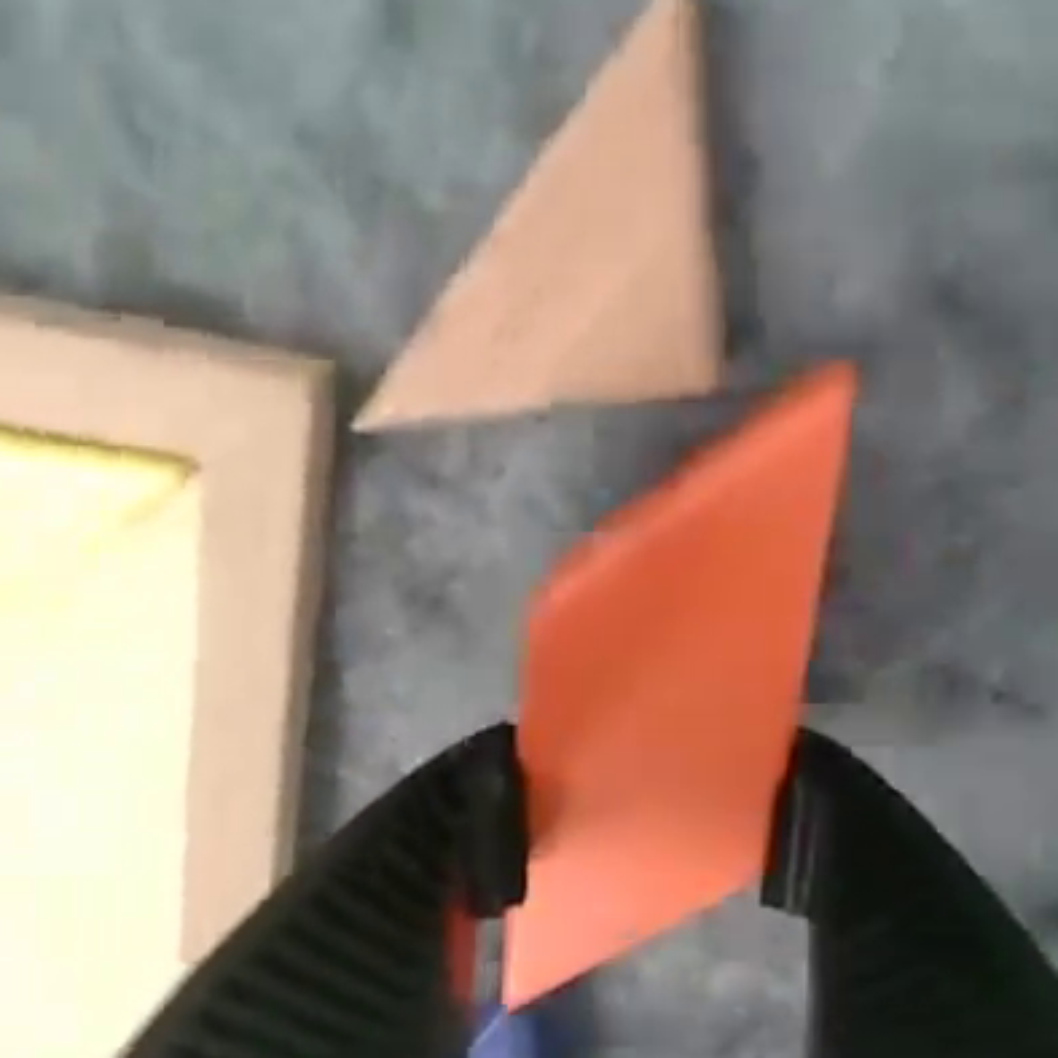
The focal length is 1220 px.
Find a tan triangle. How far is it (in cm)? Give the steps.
Position in the image: (586, 264)
Edges: (516, 189), (722, 334)
Apparent size = √((722 - 516)² + (334 - 189)²) = 252 px
True size ≈ 2.2 cm
Depth = focal length × true size / apparent size = 1220 × 2.2 / 252 = 10.7 cm
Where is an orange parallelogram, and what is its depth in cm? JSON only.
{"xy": [675, 659], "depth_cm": 10.8}
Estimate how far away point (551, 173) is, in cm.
10.1
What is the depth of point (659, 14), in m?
0.096
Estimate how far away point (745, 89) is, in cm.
10.4
